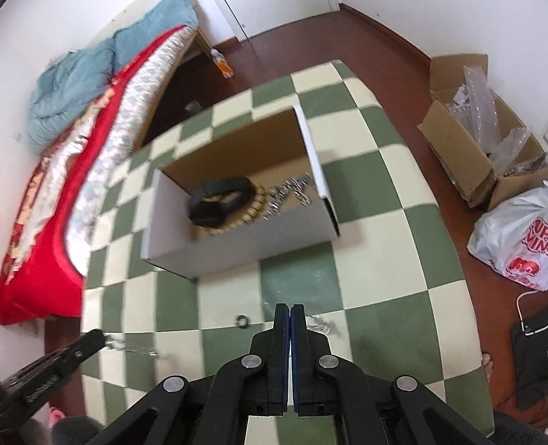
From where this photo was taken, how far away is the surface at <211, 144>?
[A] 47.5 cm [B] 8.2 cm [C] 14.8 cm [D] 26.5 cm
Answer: [D] 26.5 cm
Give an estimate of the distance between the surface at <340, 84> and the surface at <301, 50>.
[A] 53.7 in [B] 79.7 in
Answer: [A] 53.7 in
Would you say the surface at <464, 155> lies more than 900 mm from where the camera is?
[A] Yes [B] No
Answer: [B] No
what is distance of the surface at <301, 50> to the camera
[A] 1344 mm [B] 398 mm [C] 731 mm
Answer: [A] 1344 mm
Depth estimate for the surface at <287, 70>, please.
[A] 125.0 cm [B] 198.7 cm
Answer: [A] 125.0 cm
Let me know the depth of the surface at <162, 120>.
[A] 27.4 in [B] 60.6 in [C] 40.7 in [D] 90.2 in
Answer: [B] 60.6 in
